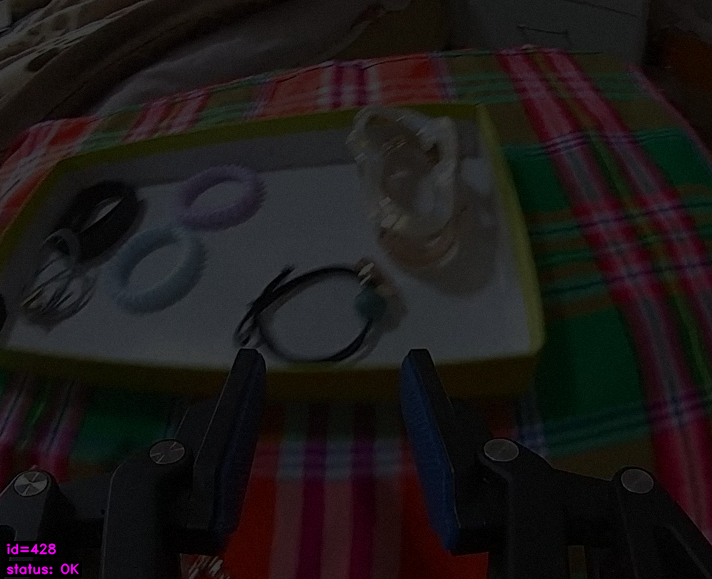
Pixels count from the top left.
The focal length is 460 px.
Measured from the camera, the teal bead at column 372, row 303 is 18.3 cm away.
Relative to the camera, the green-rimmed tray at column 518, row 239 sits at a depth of 16.9 cm.
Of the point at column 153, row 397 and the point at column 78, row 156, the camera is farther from the point at column 78, row 156.
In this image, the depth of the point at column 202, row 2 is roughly 52.1 cm.
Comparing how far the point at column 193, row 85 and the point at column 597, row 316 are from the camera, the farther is the point at column 193, row 85.
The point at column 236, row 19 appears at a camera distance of 51.6 cm.
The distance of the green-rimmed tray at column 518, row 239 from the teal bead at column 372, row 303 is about 6.2 cm.
